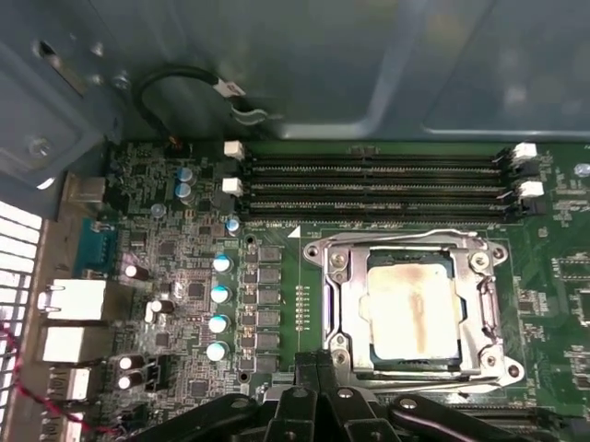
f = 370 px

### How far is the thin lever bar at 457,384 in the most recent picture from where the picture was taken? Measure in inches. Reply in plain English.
I'd say 6.6 inches.

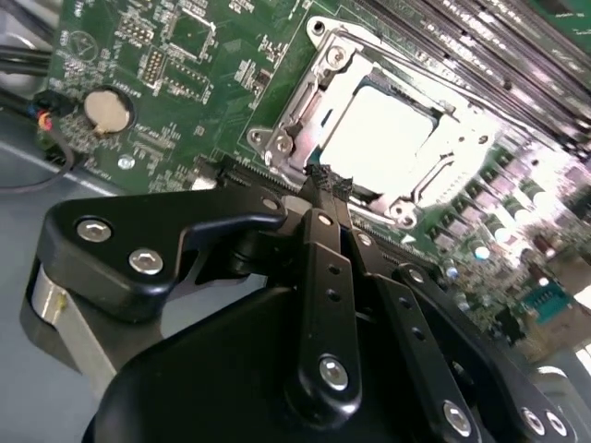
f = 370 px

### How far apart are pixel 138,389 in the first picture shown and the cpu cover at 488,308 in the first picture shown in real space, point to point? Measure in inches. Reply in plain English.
6.7 inches

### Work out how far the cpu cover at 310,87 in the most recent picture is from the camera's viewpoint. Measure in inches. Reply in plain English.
It's 6.2 inches away.

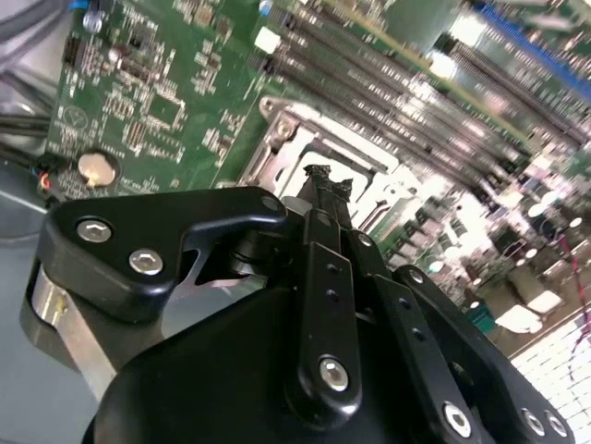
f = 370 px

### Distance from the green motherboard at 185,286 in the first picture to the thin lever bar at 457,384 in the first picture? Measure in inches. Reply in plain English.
approx 5.4 inches

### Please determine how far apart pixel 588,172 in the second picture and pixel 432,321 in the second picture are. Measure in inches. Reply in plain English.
Close to 5.7 inches.

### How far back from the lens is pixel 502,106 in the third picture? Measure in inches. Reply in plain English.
That's 7.2 inches.

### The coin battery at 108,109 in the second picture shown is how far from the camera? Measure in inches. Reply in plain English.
I'd say 6.6 inches.

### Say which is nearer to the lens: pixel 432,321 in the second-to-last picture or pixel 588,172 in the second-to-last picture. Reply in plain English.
Looks like pixel 432,321 in the second-to-last picture.

